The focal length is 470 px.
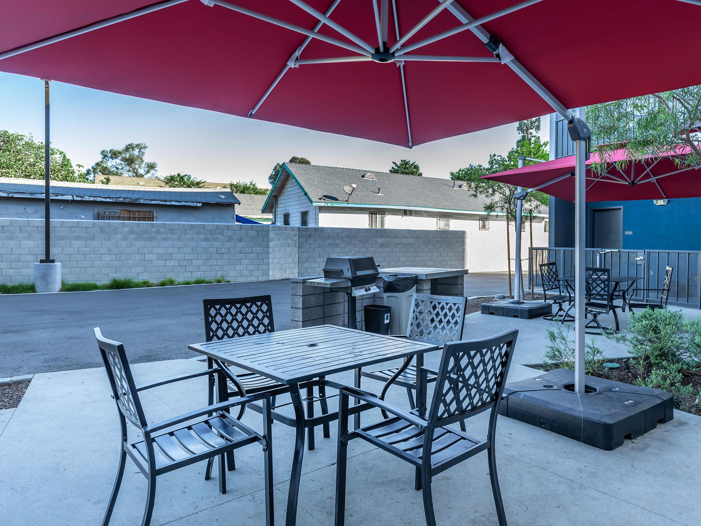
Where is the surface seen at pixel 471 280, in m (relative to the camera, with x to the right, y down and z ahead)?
(4.22, 0.59, 16.26)

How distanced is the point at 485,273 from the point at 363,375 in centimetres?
1750

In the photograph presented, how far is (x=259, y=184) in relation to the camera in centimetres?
4855

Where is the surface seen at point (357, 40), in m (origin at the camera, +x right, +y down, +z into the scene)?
(0.04, -1.13, 2.40)

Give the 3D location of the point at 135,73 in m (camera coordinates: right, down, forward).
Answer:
(-1.31, -1.15, 2.90)

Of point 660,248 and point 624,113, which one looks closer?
point 624,113

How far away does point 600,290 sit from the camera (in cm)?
677

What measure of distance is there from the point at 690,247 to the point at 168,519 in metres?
11.6

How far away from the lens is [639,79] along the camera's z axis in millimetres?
2692

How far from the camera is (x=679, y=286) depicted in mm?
9332

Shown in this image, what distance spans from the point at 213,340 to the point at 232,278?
12.0 meters

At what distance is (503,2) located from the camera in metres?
2.28

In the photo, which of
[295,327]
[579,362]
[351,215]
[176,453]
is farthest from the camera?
[351,215]

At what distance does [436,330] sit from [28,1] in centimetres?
309

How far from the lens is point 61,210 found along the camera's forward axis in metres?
18.2

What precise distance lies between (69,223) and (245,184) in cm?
3533

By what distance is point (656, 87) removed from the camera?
2.75m

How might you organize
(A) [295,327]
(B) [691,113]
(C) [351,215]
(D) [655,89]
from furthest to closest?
(C) [351,215] → (A) [295,327] → (B) [691,113] → (D) [655,89]

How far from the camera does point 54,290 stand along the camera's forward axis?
12.1 meters

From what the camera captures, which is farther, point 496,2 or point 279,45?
point 279,45

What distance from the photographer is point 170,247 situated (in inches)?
555

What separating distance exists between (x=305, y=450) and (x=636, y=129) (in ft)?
13.2

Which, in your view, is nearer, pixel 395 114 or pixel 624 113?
pixel 395 114
